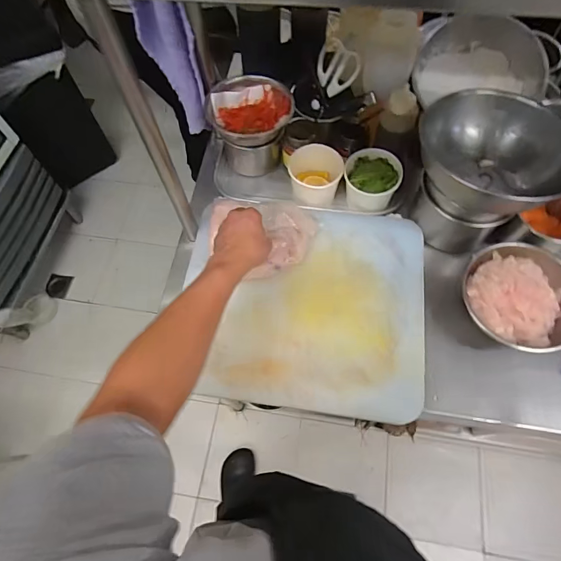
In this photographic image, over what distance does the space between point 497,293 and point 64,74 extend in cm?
156.6

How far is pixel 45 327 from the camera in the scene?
151.4cm

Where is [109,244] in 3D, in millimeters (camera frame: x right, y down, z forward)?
(-713, -151, 1634)

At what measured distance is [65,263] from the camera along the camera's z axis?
5.309ft

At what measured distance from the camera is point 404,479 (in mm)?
1260

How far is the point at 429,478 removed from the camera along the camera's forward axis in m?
1.260

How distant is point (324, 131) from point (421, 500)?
116.3 cm

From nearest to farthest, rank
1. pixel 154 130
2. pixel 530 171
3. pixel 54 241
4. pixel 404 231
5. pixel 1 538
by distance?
1. pixel 1 538
2. pixel 154 130
3. pixel 530 171
4. pixel 404 231
5. pixel 54 241

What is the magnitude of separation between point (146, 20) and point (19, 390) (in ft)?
4.587

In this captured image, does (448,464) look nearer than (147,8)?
No

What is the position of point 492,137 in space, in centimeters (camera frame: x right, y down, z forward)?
(32.0, -21.5, 59.4)

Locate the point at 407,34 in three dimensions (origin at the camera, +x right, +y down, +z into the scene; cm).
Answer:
(19.2, -37.2, 59.3)

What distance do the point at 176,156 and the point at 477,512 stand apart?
1.667 meters

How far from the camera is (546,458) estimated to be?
114.9 cm

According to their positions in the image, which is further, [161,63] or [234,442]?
[234,442]

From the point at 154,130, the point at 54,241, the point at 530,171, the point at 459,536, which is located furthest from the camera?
the point at 54,241

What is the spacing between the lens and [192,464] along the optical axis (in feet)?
4.258

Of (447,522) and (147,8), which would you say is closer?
(147,8)

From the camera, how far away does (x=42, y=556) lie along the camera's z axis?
0.446 ft

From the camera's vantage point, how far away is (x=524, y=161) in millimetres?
576

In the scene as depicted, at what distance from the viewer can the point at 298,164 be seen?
74.9 centimetres

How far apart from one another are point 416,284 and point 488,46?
43.9 cm

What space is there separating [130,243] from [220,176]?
1.025 meters
